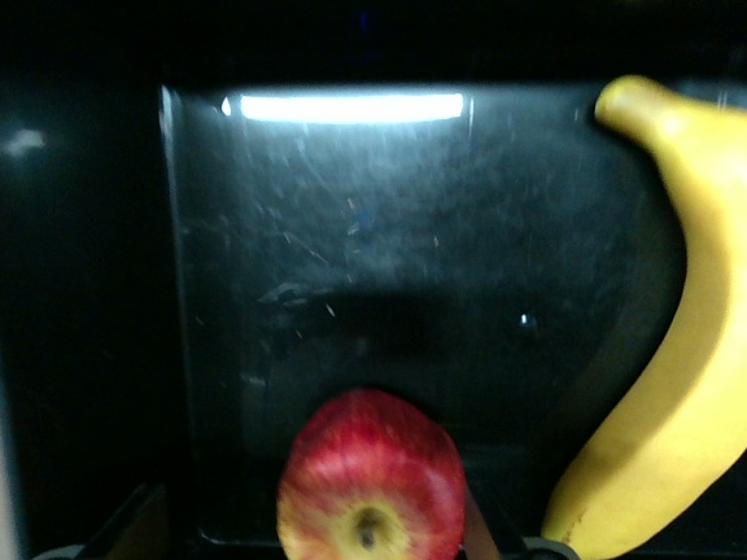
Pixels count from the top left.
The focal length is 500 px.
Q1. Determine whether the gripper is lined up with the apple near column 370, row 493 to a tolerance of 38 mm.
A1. yes

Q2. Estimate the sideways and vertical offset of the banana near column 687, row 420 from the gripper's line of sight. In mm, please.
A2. 132 mm right and 19 mm up in the end effector's frame.

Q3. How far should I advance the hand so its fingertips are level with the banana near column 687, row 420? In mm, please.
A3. 17 mm forward.

